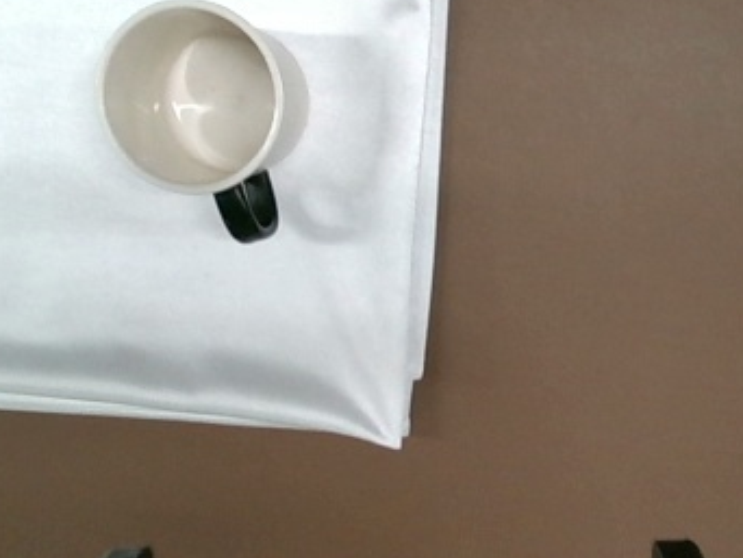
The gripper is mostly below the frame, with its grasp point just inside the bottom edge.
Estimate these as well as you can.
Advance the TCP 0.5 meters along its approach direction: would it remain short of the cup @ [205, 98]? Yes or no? No.
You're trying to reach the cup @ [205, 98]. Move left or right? Left.
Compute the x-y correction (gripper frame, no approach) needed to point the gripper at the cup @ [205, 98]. Left: 0.139 meters, then up: 0.109 meters.
